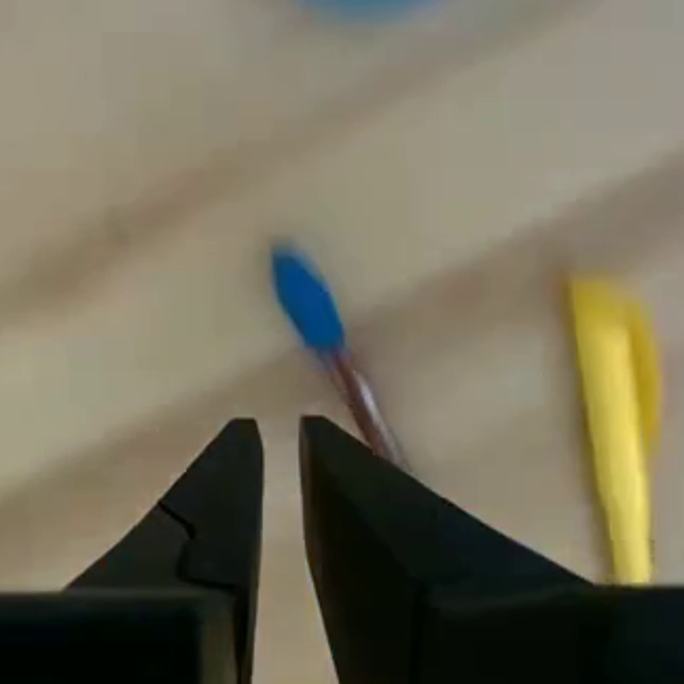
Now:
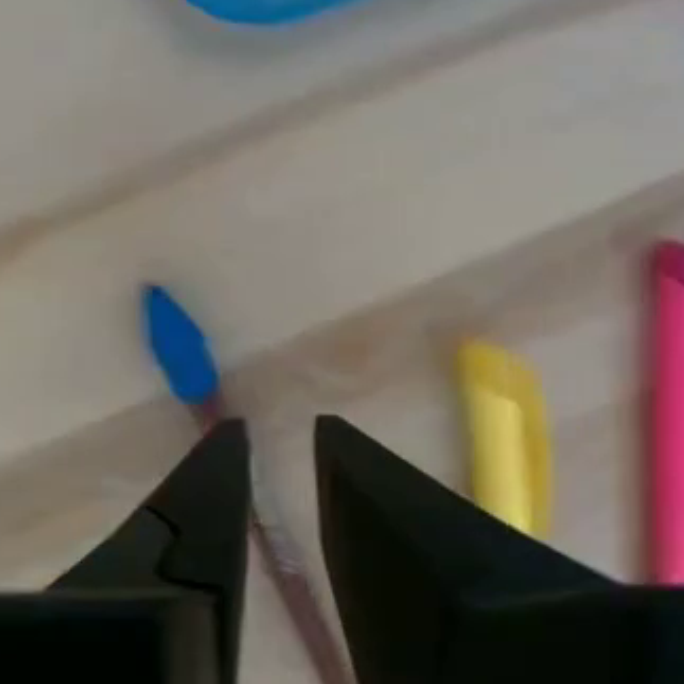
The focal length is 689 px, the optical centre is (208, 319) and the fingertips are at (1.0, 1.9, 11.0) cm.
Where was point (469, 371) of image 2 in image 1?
[577, 307]
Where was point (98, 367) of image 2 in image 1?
[233, 323]
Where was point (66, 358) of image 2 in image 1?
[205, 317]
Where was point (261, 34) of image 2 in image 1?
[365, 10]
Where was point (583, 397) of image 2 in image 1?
out of view
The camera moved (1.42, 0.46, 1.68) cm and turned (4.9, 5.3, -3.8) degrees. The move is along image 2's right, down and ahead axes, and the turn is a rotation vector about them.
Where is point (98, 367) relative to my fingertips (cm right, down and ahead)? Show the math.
In image 1: (233, 323)
Lens distortion: small
With the camera's turn undone = (233, 323) rotated by (-4.9, -5.3, 3.8) degrees = (167, 382)
Parallax in x = 167 - 98 = 69 px
Pixels from centre = 167 - 208 = -41 px
Depth = (focal length · move right - pixels from centre · move ahead) / parallax = (689 · 1.42 - (-41) · 1.68) / 69 = (978.38 - (-68.88)) / 69 = 1047.26 / 69 = 15.2 cm
Right of the camera = (x - centre x) · depth / focal length = (98 - 208) · 15.2 / 689 = -2.4 cm
Down from the camera = (y - centre y) · depth / focal length = (367 - 319) · 15.2 / 689 = 1.1 cm
From the fingertips = (right, down, depth) - fingertips = (-2.4, 1.1, 15.2) - (1.0, 1.9, 11.0) = (-3.4, -0.8, 4.2) cm
Is that point where the fingertips would close? no
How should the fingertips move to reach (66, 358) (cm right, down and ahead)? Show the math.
In image 1: (205, 317)
Lens distortion: small
With the camera's turn undone = (205, 317) rotated by (-4.9, -5.3, 3.8) degrees = (139, 374)
Parallax in x = 139 - 66 = 73 px
Pixels from centre = 139 - 208 = -69 px
Depth = (focal length · move right - pixels from centre · move ahead) / parallax = (689 · 1.42 - (-69) · 1.68) / 73 = (978.38 - (-115.92)) / 73 = 1094.3 / 73 = 15.0 cm
Right of the camera = (x - centre x) · depth / focal length = (66 - 208) · 15.0 / 689 = -3.1 cm
Down from the camera = (y - centre y) · depth / focal length = (358 - 319) · 15.0 / 689 = 0.8 cm
From the fingertips = (right, down, depth) - fingertips = (-3.1, 0.8, 15.0) - (1.0, 1.9, 11.0) = (-4.1, -1.1, 4.0) cm
Is that point where the fingertips would close? no
